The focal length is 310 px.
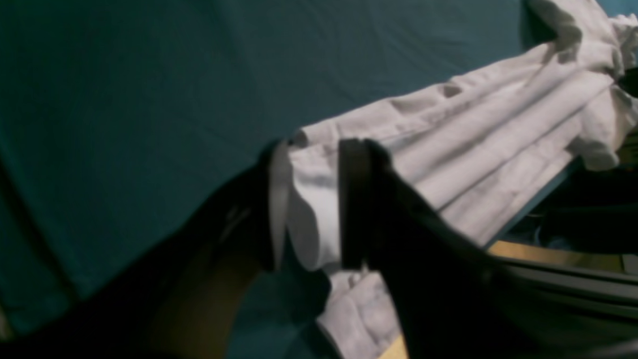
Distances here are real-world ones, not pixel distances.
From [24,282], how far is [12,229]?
0.028 meters

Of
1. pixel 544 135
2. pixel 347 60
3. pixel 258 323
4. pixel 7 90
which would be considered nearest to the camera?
pixel 7 90

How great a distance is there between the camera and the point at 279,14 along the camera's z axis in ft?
0.775

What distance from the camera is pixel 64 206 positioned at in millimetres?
170

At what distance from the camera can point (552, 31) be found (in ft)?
1.412

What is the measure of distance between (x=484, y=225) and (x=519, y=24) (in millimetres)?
272

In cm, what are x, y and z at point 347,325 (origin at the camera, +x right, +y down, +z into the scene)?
(2.1, 10.9, 22.6)

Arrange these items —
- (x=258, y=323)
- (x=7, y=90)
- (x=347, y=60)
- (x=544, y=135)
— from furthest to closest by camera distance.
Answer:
(x=544, y=135)
(x=347, y=60)
(x=258, y=323)
(x=7, y=90)

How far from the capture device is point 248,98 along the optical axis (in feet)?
0.728

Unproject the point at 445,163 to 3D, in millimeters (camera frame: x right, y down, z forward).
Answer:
(120, -15, 289)

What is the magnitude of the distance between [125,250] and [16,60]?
11.6 centimetres

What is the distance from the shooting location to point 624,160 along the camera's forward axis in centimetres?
83.4

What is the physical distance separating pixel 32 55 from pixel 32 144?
0.048 m

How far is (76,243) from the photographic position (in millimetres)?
171

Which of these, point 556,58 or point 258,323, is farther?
point 556,58

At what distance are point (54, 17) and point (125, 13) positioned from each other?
3.6 cm

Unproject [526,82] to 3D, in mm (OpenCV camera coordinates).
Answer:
(238, -110, 350)

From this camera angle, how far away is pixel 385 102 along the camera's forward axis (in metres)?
0.269

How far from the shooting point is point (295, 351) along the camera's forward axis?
0.226 metres

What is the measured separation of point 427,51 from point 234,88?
0.201 m

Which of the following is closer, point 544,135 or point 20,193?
point 20,193

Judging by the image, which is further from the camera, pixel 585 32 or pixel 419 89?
pixel 585 32

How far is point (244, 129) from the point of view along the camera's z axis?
22.0 cm
